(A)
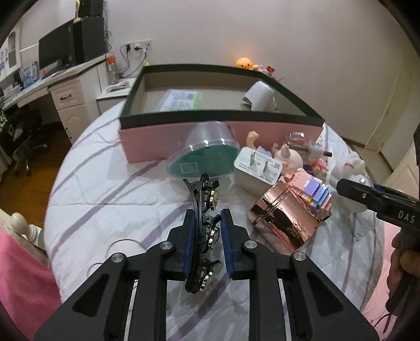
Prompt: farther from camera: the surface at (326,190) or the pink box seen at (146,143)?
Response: the pink box seen at (146,143)

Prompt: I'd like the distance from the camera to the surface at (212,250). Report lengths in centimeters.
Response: about 11.7 centimeters

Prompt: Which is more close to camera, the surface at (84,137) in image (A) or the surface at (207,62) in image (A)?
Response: the surface at (84,137) in image (A)

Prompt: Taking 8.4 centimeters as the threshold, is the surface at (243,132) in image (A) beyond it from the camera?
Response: yes

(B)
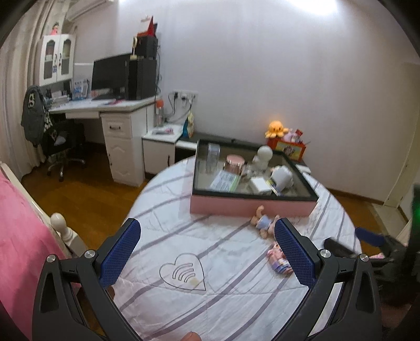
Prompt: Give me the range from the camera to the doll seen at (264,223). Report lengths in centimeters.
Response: about 27.4 centimeters

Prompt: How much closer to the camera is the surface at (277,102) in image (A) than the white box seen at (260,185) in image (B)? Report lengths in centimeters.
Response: 6.6 centimeters

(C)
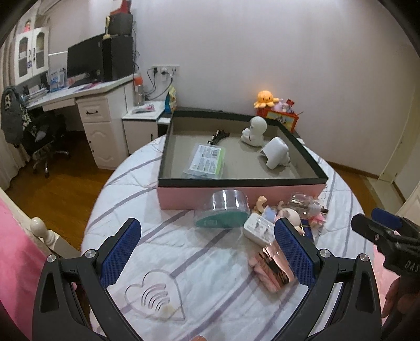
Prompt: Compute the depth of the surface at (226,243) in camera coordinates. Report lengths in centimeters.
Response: about 19.2 centimeters

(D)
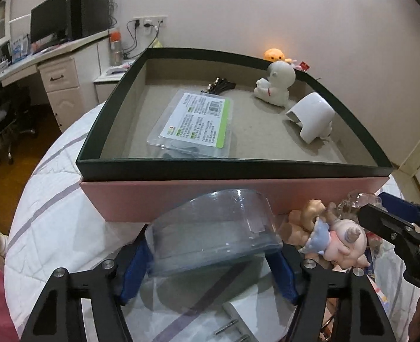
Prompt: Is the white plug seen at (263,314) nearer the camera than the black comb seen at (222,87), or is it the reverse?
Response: the white plug

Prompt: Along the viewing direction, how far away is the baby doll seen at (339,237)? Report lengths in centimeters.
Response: about 9.8 centimeters

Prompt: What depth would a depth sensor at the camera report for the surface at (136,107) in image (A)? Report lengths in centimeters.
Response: about 20.5 centimeters

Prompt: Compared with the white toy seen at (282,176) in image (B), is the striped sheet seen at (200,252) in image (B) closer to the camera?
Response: yes

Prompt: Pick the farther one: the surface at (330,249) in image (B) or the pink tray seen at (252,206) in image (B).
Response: the pink tray seen at (252,206) in image (B)

